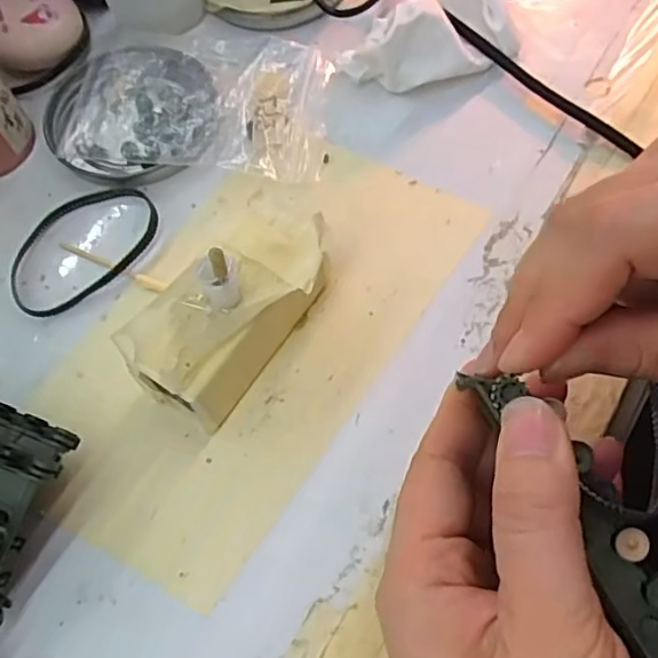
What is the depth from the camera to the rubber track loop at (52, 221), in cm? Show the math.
Edge pixels: (10, 294), (151, 199)
Physical size across the view ≈ 7.3 cm
Size in the image = √((151 − 10)² + (294 − 199)²) = 170 px
Focal length ≈ 670 px
Depth = focal length × physical size ÷ size in the image = 670 × 7.3 ÷ 170 = 28.8 cm
